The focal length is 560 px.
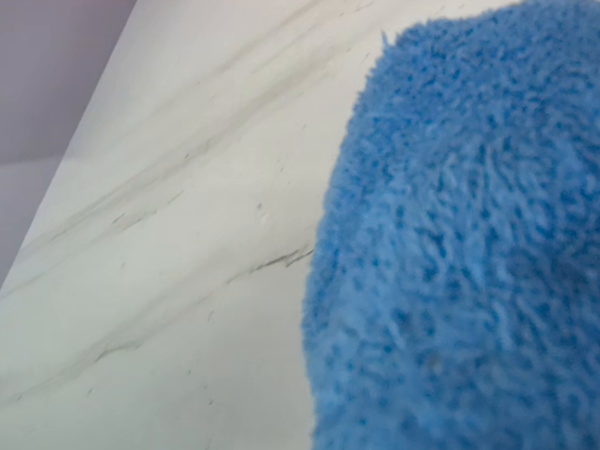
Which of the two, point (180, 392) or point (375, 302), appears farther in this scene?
point (180, 392)

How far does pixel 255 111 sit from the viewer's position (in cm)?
41.3

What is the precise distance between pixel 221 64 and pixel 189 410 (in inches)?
9.96

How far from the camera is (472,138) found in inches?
2.50

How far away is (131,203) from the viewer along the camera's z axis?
0.489 metres

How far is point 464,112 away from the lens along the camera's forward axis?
0.221 ft

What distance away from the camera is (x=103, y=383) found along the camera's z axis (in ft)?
1.378

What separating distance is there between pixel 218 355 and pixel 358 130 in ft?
0.920

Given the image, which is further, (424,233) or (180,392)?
(180,392)

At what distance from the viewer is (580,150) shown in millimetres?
57

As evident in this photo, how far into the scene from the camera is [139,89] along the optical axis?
56.6 cm

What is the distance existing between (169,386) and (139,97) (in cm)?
28.5

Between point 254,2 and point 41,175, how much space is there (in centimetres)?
32.1

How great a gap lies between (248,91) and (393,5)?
5.19 inches

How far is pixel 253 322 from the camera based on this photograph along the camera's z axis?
0.334 m

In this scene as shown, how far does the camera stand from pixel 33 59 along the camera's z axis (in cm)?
65.4

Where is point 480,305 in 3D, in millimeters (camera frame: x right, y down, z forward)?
(19, 8, 55)

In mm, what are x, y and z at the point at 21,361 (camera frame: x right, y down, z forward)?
(-209, 97, 517)

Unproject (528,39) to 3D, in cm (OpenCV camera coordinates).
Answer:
(3.3, -2.5, 7.3)

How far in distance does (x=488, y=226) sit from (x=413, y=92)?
0.027 m

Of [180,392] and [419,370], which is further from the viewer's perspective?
[180,392]
